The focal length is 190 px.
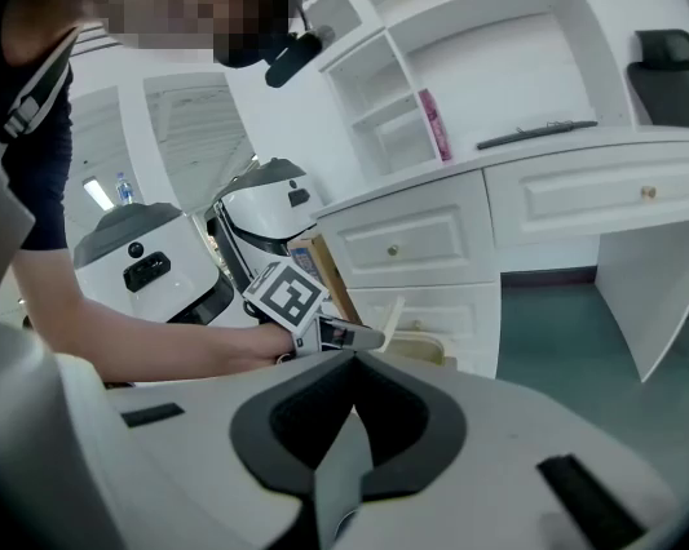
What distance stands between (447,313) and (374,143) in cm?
76.8

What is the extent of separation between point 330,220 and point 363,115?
18.77 inches

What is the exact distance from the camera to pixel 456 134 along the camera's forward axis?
2.114 ft

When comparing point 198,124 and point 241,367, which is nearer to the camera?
point 241,367

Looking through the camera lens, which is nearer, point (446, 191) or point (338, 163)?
point (446, 191)

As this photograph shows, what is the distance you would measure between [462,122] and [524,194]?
68.5 centimetres

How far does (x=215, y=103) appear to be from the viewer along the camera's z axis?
1765 millimetres

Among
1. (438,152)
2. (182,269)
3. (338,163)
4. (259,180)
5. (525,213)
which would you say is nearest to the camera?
(525,213)

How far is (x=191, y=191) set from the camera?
4239mm

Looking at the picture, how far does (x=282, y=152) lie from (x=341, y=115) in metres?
0.91

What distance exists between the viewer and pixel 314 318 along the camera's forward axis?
0.22 meters

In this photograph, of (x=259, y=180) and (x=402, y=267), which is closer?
(x=402, y=267)

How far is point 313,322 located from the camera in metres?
0.22

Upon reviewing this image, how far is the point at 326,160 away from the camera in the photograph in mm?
1130

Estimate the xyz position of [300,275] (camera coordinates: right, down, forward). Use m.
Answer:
(-0.051, 0.001, 0.223)

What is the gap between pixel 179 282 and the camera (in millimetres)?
595

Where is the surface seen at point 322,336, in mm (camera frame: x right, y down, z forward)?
(-27, 75, 235)

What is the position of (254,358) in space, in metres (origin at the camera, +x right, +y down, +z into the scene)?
(-0.108, 0.101, 0.216)

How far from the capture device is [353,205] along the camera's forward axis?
1.344 feet

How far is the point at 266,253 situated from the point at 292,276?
0.83 m

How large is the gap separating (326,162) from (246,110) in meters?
1.04

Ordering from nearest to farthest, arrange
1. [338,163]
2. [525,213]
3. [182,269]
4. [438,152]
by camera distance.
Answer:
[525,213]
[438,152]
[182,269]
[338,163]

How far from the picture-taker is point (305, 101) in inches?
37.15
